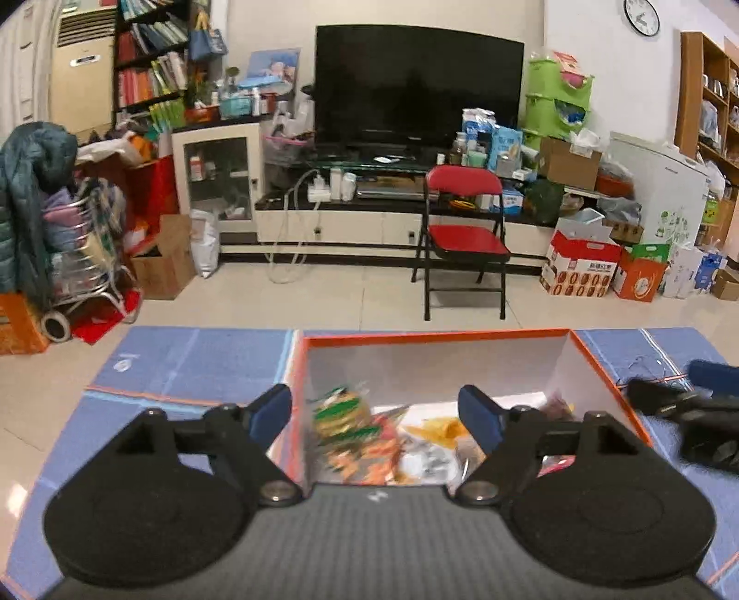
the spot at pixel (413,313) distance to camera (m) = 1.3
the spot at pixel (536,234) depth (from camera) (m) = 1.4
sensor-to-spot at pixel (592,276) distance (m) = 1.4
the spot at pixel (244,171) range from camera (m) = 1.5
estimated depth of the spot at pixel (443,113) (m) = 1.5
